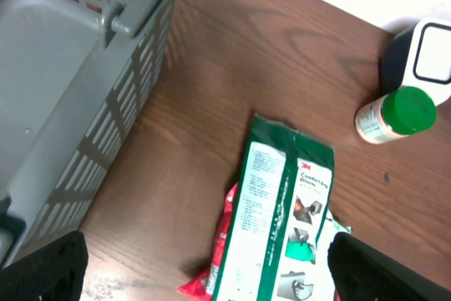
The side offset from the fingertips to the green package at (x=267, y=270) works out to 7.7 cm right.
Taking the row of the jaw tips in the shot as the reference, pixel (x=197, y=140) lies above it.
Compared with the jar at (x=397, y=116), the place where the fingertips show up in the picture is lower.
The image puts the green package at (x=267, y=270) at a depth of 33.1 cm.
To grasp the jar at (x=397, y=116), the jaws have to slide right.
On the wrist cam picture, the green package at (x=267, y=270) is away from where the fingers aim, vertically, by 20.5 cm down.
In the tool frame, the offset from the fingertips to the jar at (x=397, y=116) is 26.2 cm right, 4.7 cm down and 27.9 cm forward.
